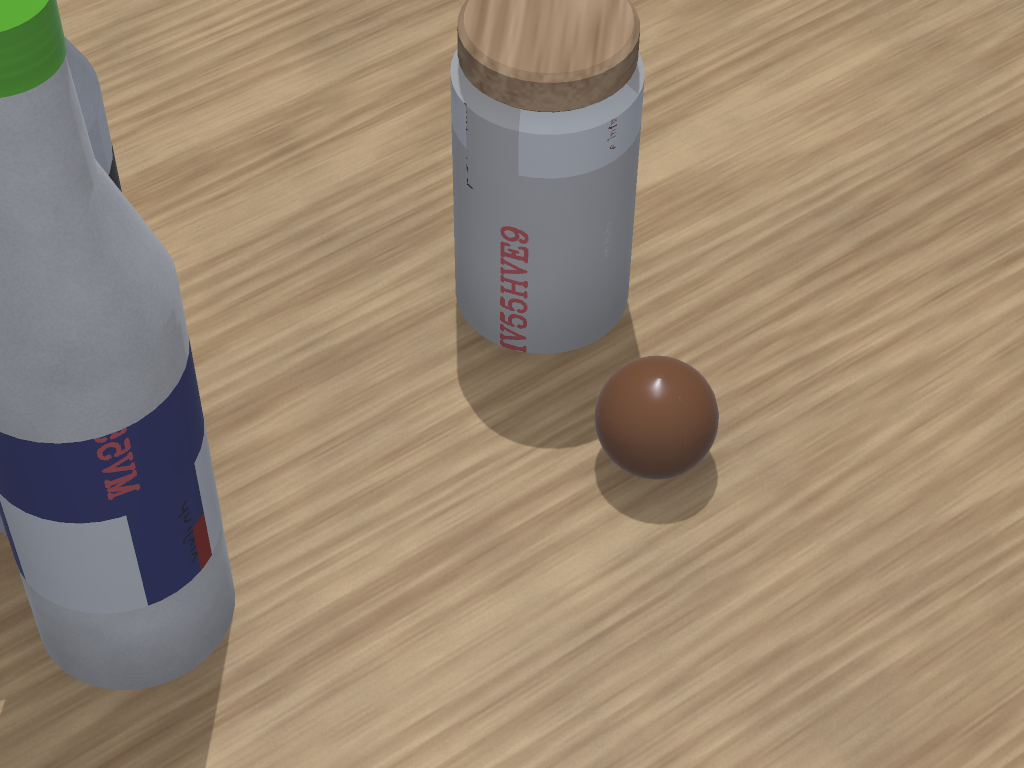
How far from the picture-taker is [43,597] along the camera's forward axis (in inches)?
20.91

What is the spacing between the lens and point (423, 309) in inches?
26.02

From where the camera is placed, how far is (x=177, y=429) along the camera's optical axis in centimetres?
49.2

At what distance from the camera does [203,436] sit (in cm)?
51.5

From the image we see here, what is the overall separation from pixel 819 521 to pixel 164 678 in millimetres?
211

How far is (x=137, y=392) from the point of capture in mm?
469

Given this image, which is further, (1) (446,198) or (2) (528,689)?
(1) (446,198)

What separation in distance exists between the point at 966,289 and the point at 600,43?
185 mm

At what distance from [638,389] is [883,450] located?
92 mm

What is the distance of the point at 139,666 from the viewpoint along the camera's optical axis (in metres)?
0.548

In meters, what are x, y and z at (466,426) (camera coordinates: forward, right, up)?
(0.625, -0.015, -0.014)

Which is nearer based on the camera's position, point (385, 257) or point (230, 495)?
point (230, 495)

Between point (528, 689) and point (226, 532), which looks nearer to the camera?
point (528, 689)

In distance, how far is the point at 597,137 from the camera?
57.1cm

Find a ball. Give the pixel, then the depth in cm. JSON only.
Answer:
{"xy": [656, 417], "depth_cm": 58.2}

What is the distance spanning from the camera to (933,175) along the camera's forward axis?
0.709 metres

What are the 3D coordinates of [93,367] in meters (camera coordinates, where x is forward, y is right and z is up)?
(0.455, -0.101, 0.004)

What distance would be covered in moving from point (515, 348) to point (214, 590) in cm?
14.5
